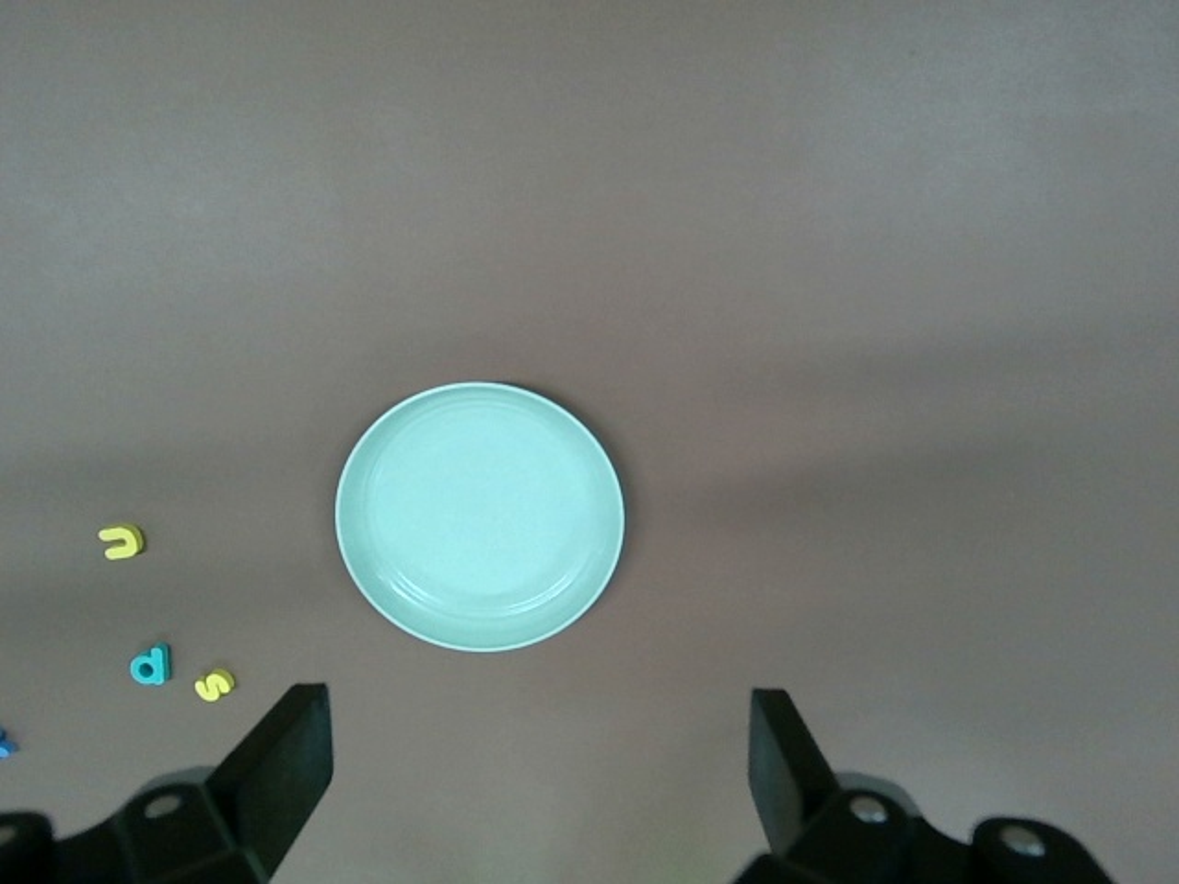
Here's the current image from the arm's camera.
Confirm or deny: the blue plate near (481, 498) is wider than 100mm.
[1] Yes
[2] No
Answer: 1
